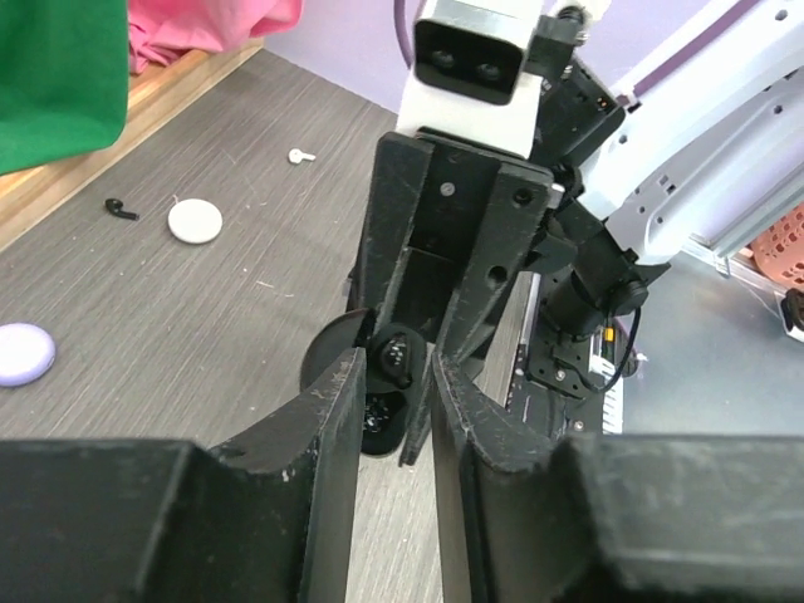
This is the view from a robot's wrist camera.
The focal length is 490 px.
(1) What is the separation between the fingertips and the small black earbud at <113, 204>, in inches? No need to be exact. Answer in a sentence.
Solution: The straight-line distance between the gripper tips and the small black earbud at <113, 204> is 17 in.
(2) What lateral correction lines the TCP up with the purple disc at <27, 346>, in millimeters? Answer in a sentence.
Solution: The arm's lateral step to align the jaws with the purple disc at <27, 346> is 275 mm left.
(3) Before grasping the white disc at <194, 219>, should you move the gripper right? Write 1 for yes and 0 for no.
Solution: 0
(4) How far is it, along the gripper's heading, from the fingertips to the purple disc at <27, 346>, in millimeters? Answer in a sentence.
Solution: The forward offset of the purple disc at <27, 346> from the gripper's fingertips along the gripper's axis is 121 mm.
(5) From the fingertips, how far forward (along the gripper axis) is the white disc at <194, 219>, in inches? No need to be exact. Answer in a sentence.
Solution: For the fingertips to be even with the white disc at <194, 219>, the arm must advance 11 in.
